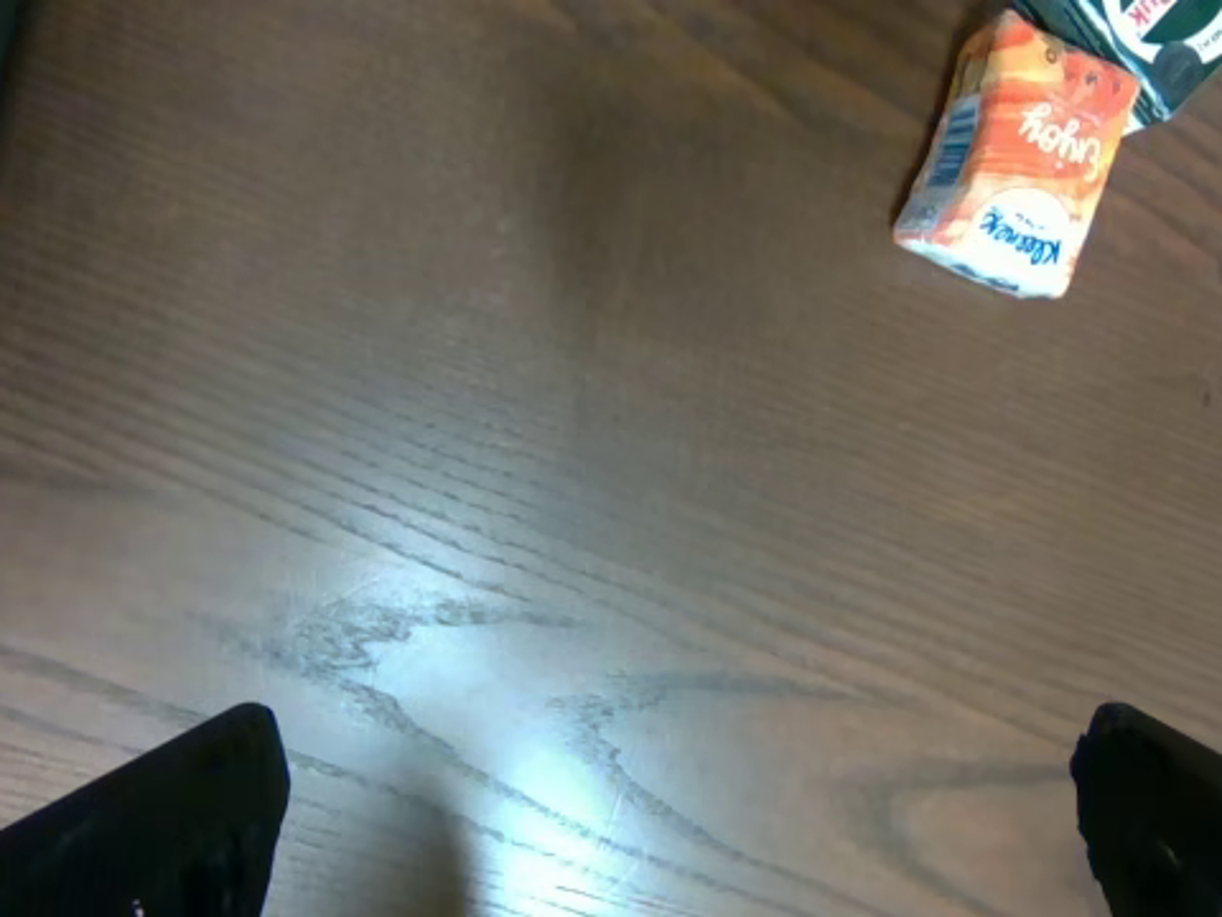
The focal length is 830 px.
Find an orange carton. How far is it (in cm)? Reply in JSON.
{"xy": [1037, 110], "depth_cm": 24.8}
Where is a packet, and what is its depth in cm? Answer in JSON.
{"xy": [1172, 39], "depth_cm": 25.4}
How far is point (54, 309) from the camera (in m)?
0.244
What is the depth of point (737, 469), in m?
0.284
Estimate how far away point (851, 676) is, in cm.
30.2
